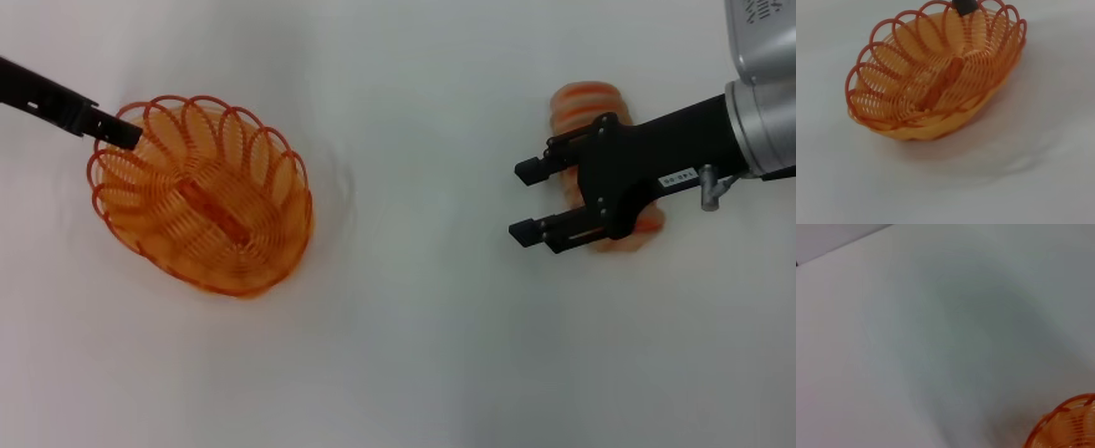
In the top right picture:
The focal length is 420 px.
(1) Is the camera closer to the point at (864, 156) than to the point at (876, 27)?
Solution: yes
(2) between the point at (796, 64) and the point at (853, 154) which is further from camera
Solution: In this photo, of the point at (796, 64) and the point at (853, 154), the more distant one is the point at (796, 64).
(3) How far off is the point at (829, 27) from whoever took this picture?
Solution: In this image, the depth of the point at (829, 27) is roughly 52.2 centimetres.
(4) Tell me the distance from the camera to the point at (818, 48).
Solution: The point at (818, 48) is at a depth of 48.6 centimetres.
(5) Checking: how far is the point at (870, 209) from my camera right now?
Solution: Looking through the camera, the point at (870, 209) is about 29.7 centimetres away.
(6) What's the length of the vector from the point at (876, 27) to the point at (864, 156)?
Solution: A string stretched from the point at (876, 27) to the point at (864, 156) would measure 21.2 centimetres.
